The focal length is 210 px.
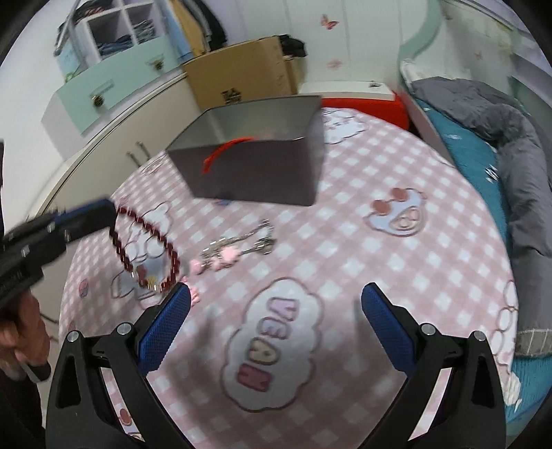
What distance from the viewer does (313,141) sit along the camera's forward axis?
0.155m

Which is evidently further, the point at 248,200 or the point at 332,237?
the point at 248,200

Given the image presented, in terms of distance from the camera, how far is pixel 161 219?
22.4 centimetres

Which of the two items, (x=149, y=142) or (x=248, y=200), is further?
(x=149, y=142)

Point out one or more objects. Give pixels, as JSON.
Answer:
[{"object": "chain", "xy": [237, 247]}]

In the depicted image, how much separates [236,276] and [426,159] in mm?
238

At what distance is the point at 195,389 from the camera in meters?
0.109

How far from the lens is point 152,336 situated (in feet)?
0.218

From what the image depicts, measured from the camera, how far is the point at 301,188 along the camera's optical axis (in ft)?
0.556

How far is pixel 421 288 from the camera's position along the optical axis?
12.0 cm

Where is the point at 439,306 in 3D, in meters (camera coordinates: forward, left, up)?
(0.108, -0.114, -0.057)

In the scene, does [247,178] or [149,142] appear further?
[149,142]

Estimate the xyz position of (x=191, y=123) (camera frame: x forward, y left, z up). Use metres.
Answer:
(0.214, 0.096, 0.118)

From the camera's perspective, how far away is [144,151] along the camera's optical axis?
740 millimetres

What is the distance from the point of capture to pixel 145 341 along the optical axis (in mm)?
61

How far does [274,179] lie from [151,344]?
0.144 metres

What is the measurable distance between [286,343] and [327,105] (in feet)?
4.526

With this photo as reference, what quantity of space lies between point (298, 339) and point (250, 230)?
3.93 inches
